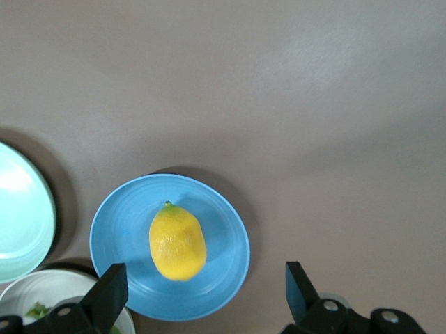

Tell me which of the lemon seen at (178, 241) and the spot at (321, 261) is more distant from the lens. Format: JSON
{"value": "spot at (321, 261)"}
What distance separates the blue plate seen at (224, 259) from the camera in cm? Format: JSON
{"value_cm": 33.9}
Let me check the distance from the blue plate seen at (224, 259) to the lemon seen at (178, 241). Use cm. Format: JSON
{"value_cm": 8.5}
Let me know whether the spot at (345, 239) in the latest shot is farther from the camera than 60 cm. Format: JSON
{"value": false}
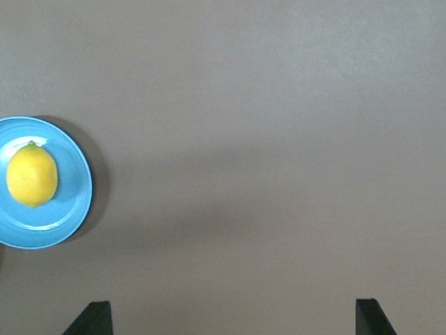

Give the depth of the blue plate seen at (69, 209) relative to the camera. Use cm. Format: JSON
{"value_cm": 64.6}
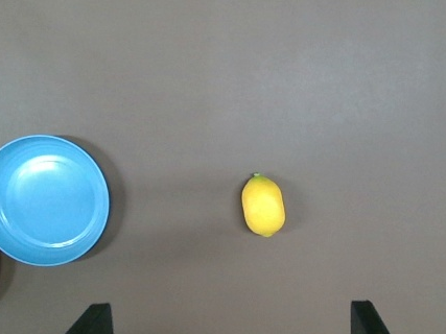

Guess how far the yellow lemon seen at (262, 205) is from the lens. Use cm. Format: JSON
{"value_cm": 56.2}
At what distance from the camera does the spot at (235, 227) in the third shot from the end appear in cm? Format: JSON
{"value_cm": 32.8}
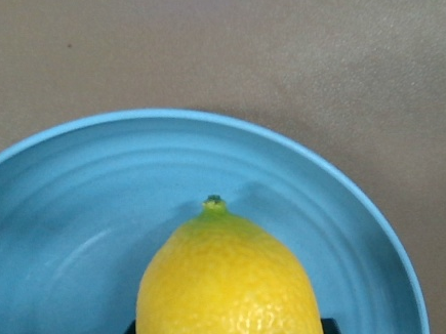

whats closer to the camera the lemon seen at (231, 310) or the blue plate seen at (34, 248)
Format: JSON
{"value": "lemon"}
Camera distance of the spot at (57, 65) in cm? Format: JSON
{"value_cm": 15.9}
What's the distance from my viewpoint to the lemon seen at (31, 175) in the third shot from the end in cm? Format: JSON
{"value_cm": 58.7}
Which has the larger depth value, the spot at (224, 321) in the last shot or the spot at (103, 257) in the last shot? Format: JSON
{"value": "spot at (103, 257) in the last shot"}
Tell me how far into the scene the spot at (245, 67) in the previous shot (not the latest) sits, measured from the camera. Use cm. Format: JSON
{"value_cm": 60.4}
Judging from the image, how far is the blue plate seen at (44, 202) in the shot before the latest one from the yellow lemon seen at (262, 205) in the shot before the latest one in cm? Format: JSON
{"value_cm": 33.7}
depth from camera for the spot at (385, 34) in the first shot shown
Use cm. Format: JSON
{"value_cm": 28.4}
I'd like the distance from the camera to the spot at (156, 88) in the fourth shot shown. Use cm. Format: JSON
{"value_cm": 15.9}
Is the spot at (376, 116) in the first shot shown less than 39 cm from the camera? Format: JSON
{"value": true}
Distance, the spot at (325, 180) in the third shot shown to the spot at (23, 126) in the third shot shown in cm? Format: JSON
{"value_cm": 46.9}
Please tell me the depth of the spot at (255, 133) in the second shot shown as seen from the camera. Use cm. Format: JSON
{"value_cm": 60.3}
